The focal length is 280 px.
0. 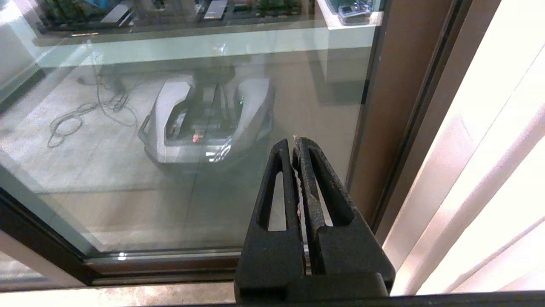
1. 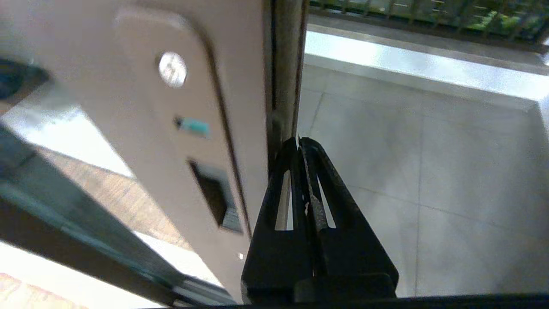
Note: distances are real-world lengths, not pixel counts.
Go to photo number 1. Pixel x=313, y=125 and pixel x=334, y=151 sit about 19.9 cm from each other.
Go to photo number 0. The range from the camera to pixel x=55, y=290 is 104.7 cm.
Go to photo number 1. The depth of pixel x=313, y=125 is 154.8 cm.
